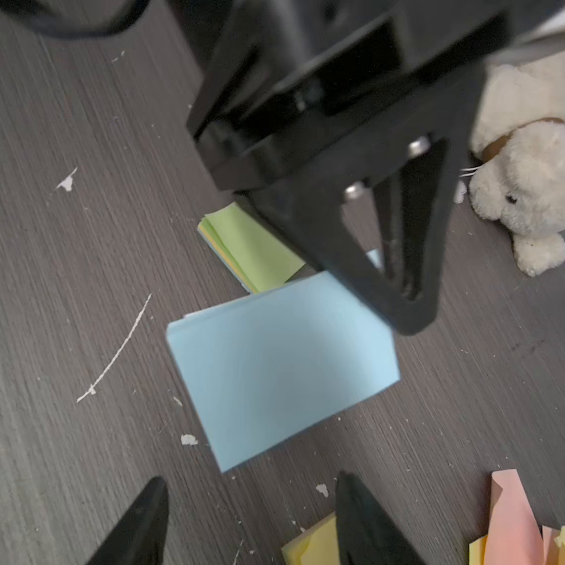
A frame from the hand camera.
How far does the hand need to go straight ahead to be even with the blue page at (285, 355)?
Along the tool axis, the blue page at (285, 355) sits beyond the tool tip by 3.2 cm.
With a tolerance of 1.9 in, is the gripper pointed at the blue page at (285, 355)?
yes
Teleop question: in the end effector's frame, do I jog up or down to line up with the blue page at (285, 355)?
To aim directly at the blue page at (285, 355), the end effector must shift, in its own frame, up.
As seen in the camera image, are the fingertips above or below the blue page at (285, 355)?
In the camera image, the fingertips are below the blue page at (285, 355).
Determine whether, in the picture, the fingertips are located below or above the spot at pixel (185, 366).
The fingertips appear below the spot at pixel (185, 366) in the picture.
